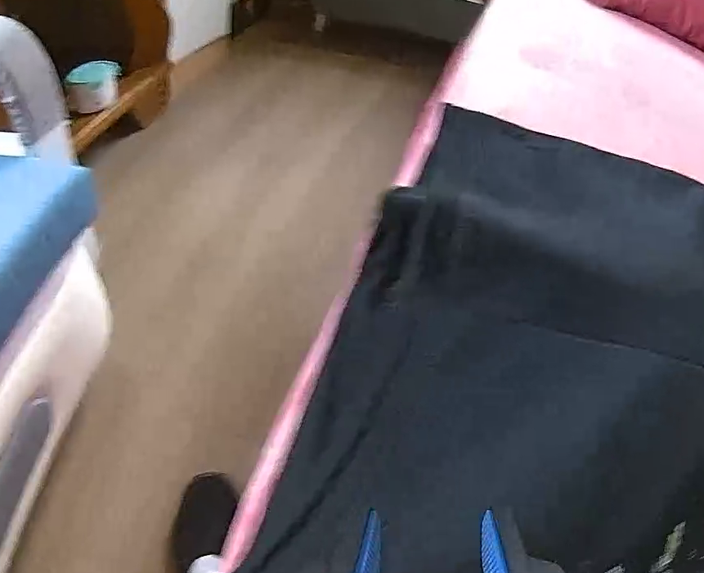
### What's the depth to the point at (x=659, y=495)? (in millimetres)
179 millimeters

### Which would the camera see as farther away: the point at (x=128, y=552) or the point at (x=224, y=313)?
the point at (x=224, y=313)

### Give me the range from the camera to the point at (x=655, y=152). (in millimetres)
407 millimeters

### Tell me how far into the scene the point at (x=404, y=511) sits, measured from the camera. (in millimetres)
173 millimeters

